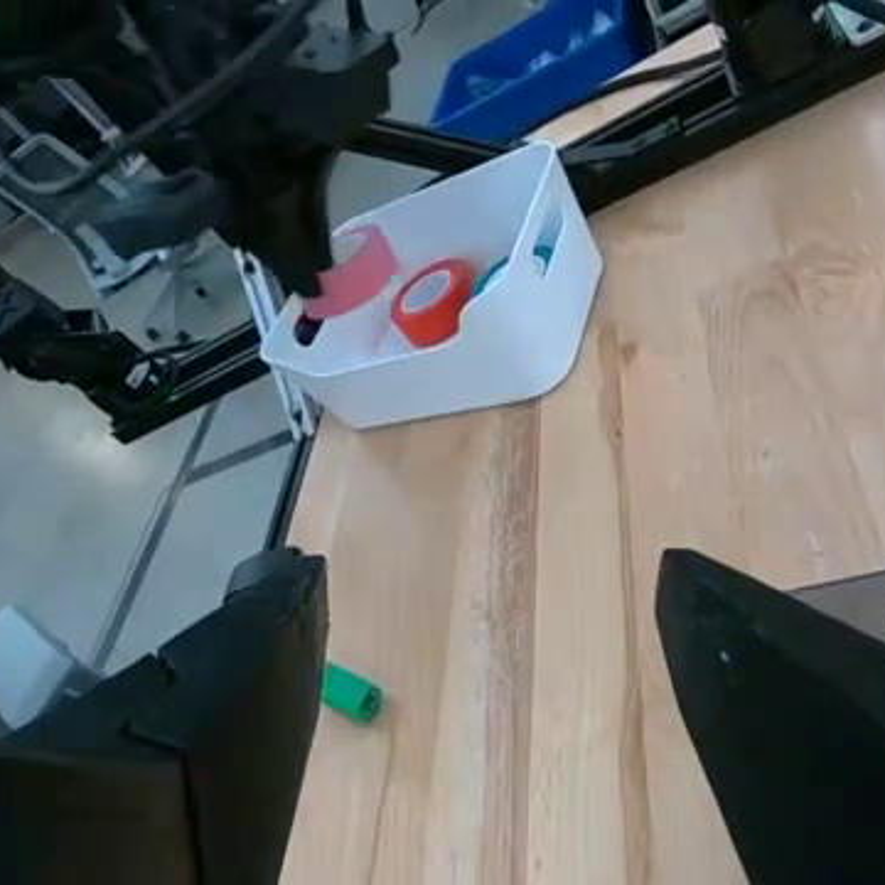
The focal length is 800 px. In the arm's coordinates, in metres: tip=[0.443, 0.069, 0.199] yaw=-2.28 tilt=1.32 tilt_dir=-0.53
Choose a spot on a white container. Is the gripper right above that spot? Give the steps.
White container: at (495, 212)
Spot straight below the gripper: below the picture
Error right in the picture ~ -0.032 m
Error up in the picture ~ 0.420 m
Picture right, in the arm's axes = (cos(yaw), sin(yaw)) = (cos(-2.28), sin(-2.28)) = (-0.651, -0.759)
Picture up, in the arm's axes = (-sin(yaw), cos(yaw)) = (0.759, -0.651)
Move = error right * picture right + error up * picture up = -0.032 * (-0.651, -0.759) + 0.420 * (0.759, -0.651) = (0.340, -0.249) m
Goal = tip + move = (0.443, 0.069) + (0.340, -0.249) = (0.783, -0.180) m
Length of the move = sqrt(0.340**2 + (-0.249)**2) = 0.421 m
Lined up (within 0.02 m)? 0.421 >= 0.02, so no
